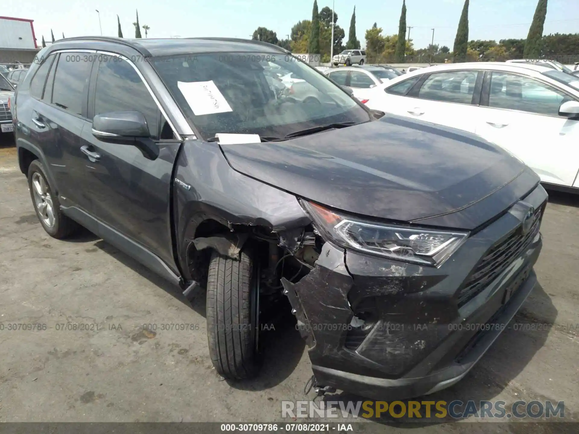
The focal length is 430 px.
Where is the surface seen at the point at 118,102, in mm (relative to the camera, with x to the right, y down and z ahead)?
(-1156, -776, 2912)

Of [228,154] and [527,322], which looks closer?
[228,154]

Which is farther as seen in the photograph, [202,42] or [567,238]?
[567,238]

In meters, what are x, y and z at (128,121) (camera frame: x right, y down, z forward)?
(-0.88, -0.53, 2.37)

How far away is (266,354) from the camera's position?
8.59ft

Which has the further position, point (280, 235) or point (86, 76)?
point (86, 76)

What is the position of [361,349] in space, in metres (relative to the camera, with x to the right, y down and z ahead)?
(0.30, 0.55, 1.79)

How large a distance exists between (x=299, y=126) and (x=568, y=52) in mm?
61533

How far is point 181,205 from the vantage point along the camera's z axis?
2.35m

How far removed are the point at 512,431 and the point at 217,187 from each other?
1.86m

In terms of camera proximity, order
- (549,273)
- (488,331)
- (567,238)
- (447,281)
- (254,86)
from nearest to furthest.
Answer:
(447,281)
(488,331)
(254,86)
(549,273)
(567,238)

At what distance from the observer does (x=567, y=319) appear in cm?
291

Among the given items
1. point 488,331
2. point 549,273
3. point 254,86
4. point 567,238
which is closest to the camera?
point 488,331

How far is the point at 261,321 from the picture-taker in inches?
95.5

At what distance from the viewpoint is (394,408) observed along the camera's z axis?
221 cm

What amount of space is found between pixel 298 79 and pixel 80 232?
9.21 ft

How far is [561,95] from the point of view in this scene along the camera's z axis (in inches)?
191

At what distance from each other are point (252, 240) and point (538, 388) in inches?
68.7

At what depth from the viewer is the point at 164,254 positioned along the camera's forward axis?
2.69 metres

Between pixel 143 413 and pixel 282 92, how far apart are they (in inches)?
84.6

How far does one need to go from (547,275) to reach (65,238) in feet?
14.5

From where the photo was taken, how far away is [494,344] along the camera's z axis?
2.66 metres

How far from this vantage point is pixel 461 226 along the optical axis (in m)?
1.79
